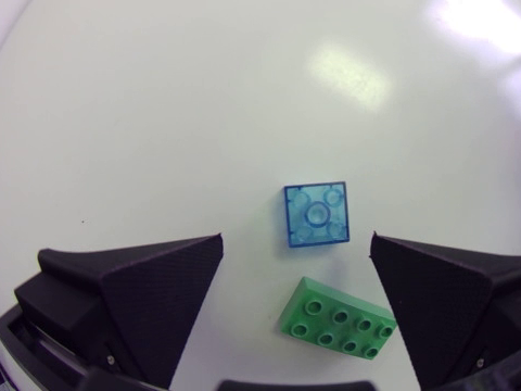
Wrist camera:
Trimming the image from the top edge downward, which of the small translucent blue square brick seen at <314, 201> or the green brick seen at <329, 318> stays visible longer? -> the green brick
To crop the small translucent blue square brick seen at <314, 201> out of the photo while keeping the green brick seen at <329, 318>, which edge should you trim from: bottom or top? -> top
